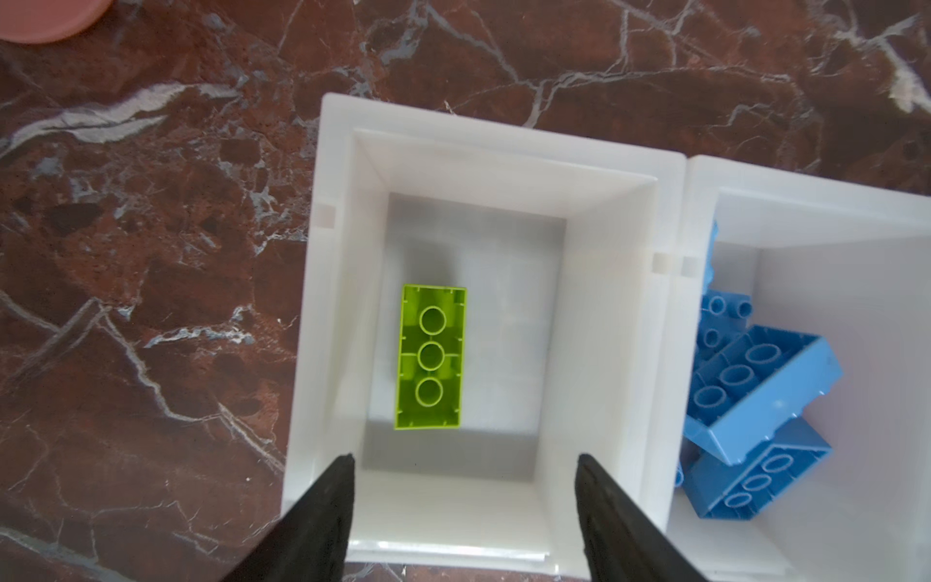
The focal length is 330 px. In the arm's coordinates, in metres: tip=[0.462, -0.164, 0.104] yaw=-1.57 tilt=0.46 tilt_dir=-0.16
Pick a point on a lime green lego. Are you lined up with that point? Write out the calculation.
Lime green lego: at (431, 306)
Spot straight below the gripper: (449, 399)
Gap right in the image ≈ -0.009 m
Gap up in the image ≈ 0.043 m
Image right, in the arm's axes = (cos(yaw), sin(yaw)) = (cos(-1.57), sin(-1.57)) = (0.001, -1.000)
Image up, in the arm's axes = (-sin(yaw), cos(yaw)) = (1.000, 0.001)
Move = gap right × image right + gap up × image up = -0.009 × (0.001, -1.000) + 0.043 × (1.000, 0.001) = (0.043, 0.009) m
Goal = tip + move = (0.462, -0.164) + (0.043, 0.009) = (0.505, -0.155) m
Length of the move = √(0.043² + 0.009²) = 0.044 m
Lined up (within 0.02 m)? 0.044 ≥ 0.02, so no
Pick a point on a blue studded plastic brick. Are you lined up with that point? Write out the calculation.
Blue studded plastic brick: at (729, 492)
Spot straight below the gripper: (449, 399)
Gap right in the image ≈ 0.146 m
Gap up in the image ≈ -0.050 m
Image right, in the arm's axes = (cos(yaw), sin(yaw)) = (cos(-1.57), sin(-1.57)) = (0.001, -1.000)
Image up, in the arm's axes = (-sin(yaw), cos(yaw)) = (1.000, 0.001)
Move = gap right × image right + gap up × image up = 0.146 × (0.001, -1.000) + (-0.050) × (1.000, 0.001) = (-0.050, -0.146) m
Goal = tip + move = (0.462, -0.164) + (-0.050, -0.146) = (0.412, -0.310) m
Length of the move = √((-0.050)² + (-0.146)²) = 0.154 m
Lined up (within 0.02 m)? 0.154 ≥ 0.02, so no
